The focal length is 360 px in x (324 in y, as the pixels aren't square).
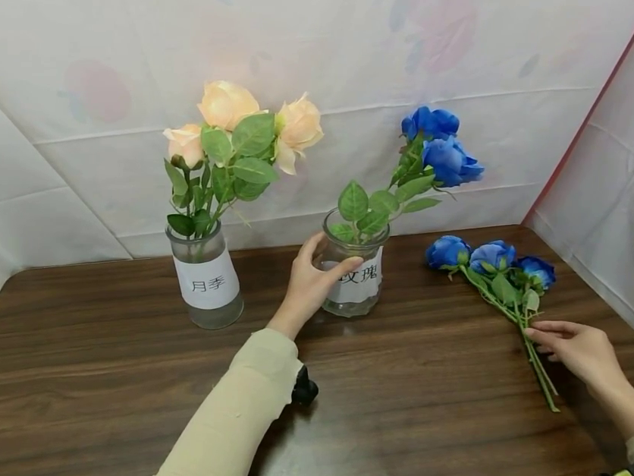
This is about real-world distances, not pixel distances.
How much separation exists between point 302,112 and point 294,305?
254 millimetres

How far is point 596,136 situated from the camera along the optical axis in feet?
1.998

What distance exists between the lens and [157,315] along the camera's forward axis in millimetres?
562

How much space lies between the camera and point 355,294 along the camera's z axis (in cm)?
52.4

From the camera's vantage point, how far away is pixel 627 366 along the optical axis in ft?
1.773

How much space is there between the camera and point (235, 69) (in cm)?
43.2

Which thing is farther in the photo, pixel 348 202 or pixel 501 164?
pixel 501 164

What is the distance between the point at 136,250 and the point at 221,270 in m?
0.268

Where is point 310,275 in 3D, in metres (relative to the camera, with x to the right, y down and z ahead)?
(-0.010, 0.055, 0.471)

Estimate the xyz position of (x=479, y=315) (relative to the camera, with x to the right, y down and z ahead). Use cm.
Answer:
(26.5, 13.9, 60.0)

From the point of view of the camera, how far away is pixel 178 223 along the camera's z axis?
44.3cm

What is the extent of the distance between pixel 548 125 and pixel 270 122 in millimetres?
458

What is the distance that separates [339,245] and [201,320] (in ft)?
0.867

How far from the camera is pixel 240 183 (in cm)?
43.3

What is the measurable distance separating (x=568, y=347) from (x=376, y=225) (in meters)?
0.292

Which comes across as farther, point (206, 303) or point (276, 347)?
point (206, 303)

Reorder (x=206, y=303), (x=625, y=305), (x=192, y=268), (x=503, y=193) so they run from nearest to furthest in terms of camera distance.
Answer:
(x=192, y=268) < (x=206, y=303) < (x=625, y=305) < (x=503, y=193)

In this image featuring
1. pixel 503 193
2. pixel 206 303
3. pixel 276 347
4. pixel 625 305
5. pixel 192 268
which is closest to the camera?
pixel 276 347

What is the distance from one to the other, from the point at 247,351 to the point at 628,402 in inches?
16.29

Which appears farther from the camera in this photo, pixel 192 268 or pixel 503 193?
pixel 503 193

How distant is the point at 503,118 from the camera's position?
55.3 cm

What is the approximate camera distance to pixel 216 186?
423 mm

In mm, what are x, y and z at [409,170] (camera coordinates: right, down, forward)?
(121, -97, 472)
